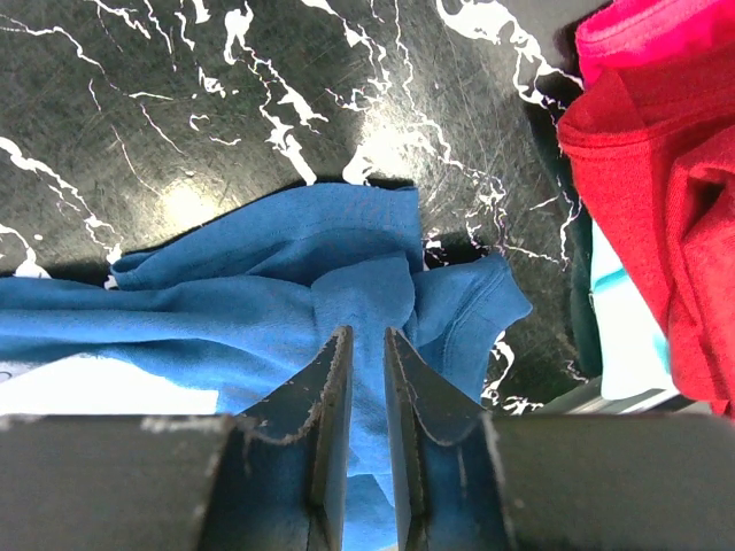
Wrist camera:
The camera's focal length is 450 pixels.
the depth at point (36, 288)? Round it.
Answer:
22 centimetres
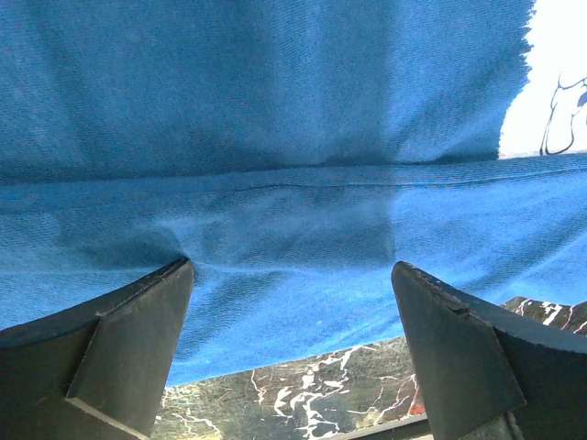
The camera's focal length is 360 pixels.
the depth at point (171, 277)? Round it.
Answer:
13 centimetres
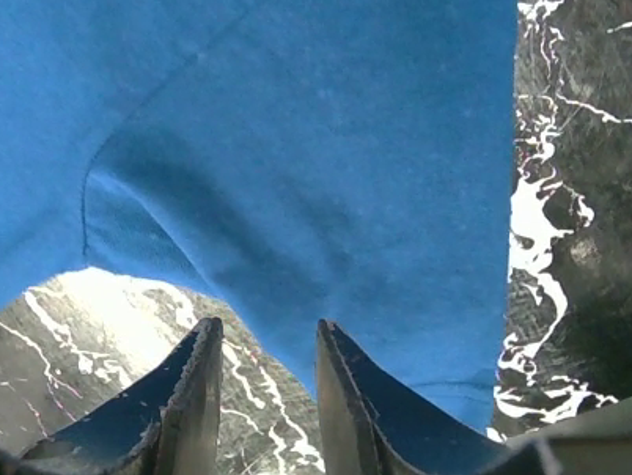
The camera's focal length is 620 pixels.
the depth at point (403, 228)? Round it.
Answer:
22 centimetres
